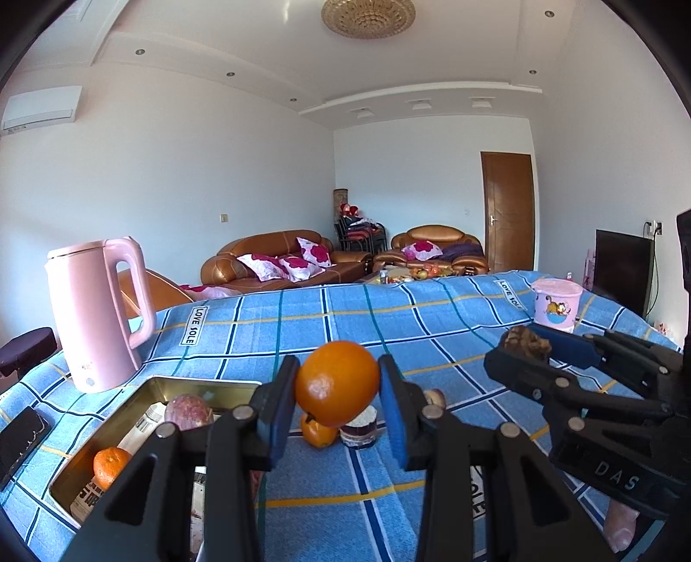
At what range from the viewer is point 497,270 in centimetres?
370.8

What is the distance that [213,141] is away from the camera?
7.557 feet

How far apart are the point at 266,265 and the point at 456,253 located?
244.7 cm

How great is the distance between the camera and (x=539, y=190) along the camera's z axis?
3.060 m

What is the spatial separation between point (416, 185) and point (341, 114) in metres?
1.731

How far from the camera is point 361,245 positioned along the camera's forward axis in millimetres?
4030

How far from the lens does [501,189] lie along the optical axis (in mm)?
3386

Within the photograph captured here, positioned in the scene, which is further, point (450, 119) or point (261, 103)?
point (450, 119)

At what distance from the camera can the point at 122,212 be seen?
1.587 m

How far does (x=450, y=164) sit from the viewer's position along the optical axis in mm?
3631

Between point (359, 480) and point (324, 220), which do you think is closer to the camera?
point (359, 480)

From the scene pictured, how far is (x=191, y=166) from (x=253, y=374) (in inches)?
104.85

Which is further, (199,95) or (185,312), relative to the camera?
(199,95)

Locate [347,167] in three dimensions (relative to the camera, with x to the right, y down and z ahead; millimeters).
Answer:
(166, -2319, 4405)

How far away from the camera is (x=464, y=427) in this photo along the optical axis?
0.068 meters

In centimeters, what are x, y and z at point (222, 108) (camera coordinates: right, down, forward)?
(-134.2, -217.3, 227.5)

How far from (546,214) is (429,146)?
2.203m

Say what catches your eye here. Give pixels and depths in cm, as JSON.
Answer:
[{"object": "orange", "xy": [338, 382], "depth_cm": 10.0}, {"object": "small jar", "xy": [358, 427], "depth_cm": 19.5}, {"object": "reddish fruit", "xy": [188, 411], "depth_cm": 19.1}, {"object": "tin box", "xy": [143, 415], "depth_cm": 20.9}, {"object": "desk", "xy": [454, 328], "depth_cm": 40.7}]
